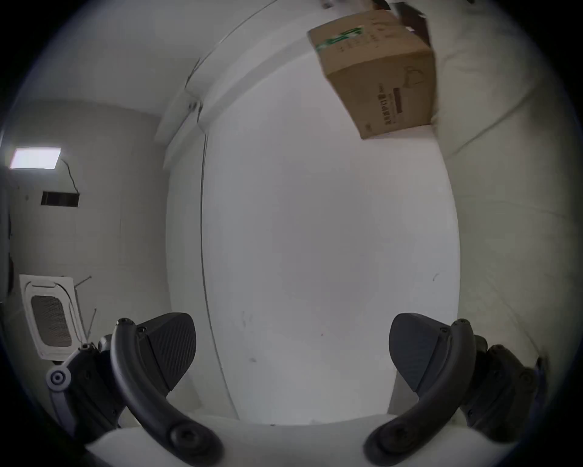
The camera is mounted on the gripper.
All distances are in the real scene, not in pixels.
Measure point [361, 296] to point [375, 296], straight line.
2.1 cm or so.

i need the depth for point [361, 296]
Depth: 23.0 cm.

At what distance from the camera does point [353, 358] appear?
22.5 cm, roughly.

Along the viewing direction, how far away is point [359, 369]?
Close to 21.6 cm.

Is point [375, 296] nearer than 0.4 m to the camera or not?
yes

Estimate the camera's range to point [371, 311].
That's 21.9 cm.

